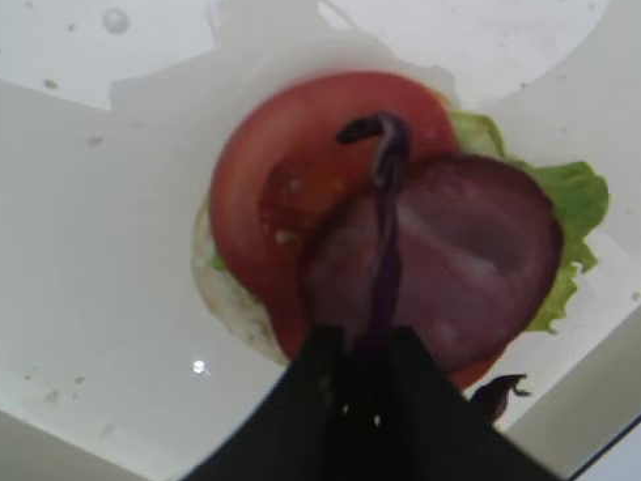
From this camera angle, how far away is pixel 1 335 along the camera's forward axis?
0.617 ft

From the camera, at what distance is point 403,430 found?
0.274ft

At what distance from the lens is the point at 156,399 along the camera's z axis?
0.20 metres

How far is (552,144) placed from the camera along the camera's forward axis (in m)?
0.17

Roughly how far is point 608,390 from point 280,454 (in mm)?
156

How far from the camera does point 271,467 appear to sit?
0.07m

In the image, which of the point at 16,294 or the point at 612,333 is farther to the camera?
the point at 612,333

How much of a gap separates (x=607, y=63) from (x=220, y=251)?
111 millimetres

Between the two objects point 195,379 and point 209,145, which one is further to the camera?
point 195,379

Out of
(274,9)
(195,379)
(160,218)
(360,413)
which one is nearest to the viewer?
(360,413)

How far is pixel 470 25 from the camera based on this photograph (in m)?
0.16

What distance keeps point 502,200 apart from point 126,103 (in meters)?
0.09

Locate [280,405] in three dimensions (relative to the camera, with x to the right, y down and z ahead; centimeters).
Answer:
(-0.5, 2.2, 8.8)

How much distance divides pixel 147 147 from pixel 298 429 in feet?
0.35

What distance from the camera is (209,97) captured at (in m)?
0.16

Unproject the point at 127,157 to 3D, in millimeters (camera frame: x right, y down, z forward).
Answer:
(-49, -21, 168)

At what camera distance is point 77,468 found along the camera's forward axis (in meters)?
0.20

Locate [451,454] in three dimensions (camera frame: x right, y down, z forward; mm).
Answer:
(15, 25, 74)

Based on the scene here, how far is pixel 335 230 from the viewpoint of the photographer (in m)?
0.14

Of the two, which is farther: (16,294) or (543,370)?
(543,370)

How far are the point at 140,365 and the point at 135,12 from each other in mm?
101

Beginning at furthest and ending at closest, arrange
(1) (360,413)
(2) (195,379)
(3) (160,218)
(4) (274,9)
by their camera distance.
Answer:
1. (2) (195,379)
2. (3) (160,218)
3. (4) (274,9)
4. (1) (360,413)

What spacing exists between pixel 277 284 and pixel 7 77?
81mm
